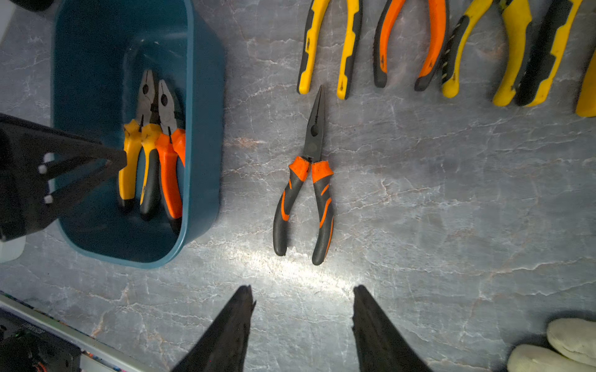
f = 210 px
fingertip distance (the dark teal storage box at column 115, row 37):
33 cm.
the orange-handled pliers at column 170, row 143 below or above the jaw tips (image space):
Above.
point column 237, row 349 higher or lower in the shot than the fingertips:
Lower.
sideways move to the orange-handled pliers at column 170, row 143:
Left by 15 cm.
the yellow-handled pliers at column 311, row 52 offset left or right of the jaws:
Right by 1 cm.
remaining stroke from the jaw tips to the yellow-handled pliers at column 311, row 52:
17 cm.
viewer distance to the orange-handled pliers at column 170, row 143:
24 cm.
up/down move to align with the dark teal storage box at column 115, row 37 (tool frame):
Up by 12 cm.
